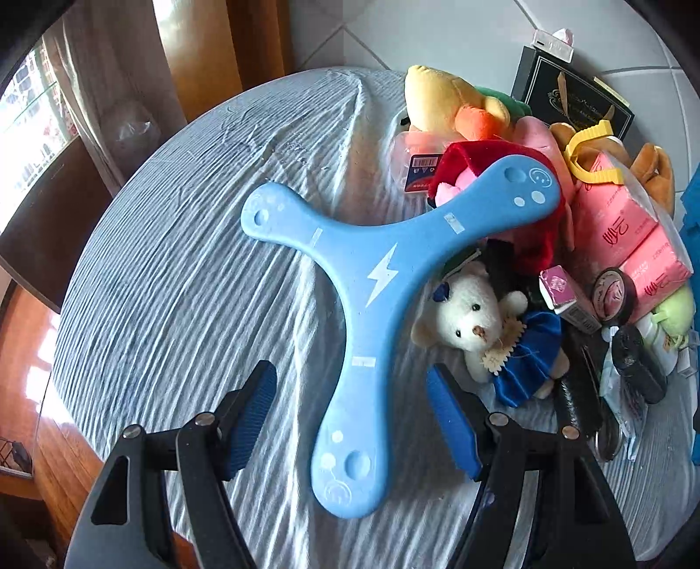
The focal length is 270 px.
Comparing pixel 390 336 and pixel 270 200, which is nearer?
pixel 390 336

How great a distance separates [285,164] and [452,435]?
0.963 ft

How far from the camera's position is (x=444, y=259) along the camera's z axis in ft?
0.483

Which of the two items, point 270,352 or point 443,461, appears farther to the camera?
point 270,352

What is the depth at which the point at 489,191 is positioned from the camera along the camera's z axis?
143 millimetres

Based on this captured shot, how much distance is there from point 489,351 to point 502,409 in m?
0.045

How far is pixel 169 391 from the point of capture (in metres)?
0.155

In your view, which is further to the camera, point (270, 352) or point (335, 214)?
point (335, 214)

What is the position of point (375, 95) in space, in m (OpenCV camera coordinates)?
(0.047, -0.364, 0.387)

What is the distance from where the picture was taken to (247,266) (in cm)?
20.5

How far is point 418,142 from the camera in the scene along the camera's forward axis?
0.199 meters

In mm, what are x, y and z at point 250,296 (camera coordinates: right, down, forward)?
(-74, 1, 191)

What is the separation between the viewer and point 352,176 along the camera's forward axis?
0.254 m

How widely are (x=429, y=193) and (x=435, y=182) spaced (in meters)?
0.015

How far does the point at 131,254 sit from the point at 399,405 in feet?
0.974

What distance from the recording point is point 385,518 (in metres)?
0.119

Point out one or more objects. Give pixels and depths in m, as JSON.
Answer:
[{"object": "striped tablecloth", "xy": [184, 307], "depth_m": 0.188}]

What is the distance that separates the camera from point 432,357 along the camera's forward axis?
0.554ft
